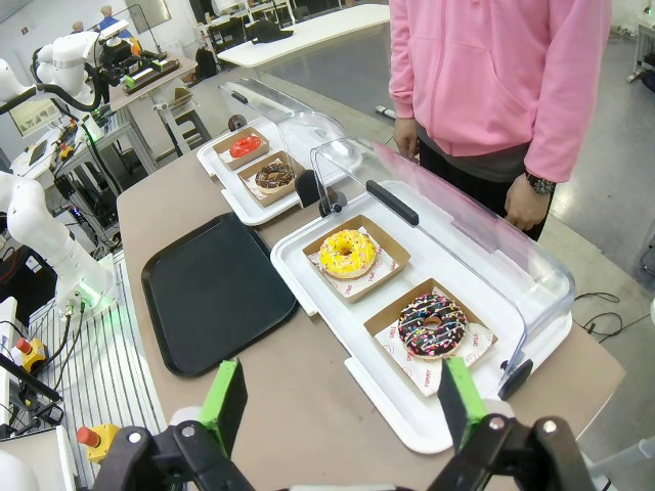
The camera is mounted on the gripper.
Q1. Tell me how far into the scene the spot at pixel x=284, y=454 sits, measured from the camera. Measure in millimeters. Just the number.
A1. 442

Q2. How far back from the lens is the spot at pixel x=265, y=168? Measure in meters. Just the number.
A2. 0.840

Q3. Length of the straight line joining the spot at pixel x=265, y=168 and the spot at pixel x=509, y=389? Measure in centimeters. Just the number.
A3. 68.5

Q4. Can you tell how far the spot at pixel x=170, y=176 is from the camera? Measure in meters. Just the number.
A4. 1.019

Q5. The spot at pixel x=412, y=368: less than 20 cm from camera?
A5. No.

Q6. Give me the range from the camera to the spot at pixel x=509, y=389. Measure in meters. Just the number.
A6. 0.389

